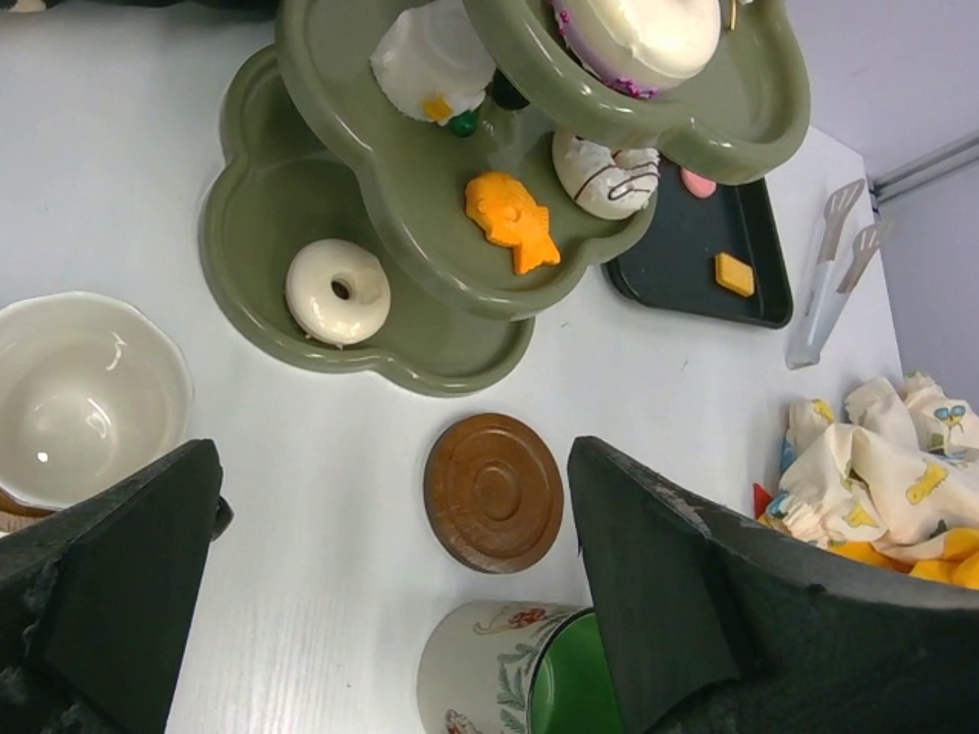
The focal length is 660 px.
### Find a white cup. Give the pixel, then the depth in mm. Not visible? Then just say 'skip'.
(65,395), 338 millimetres

### How far is the white donut near (337,292) in front of your fingers, counting only the gripper's forward direction? [mm]
Not visible? Then just say 'skip'.
228

### The orange cookie near (513,219) on the left side of the tool? Answer yes or no. Not visible? Then just say 'skip'.
No.

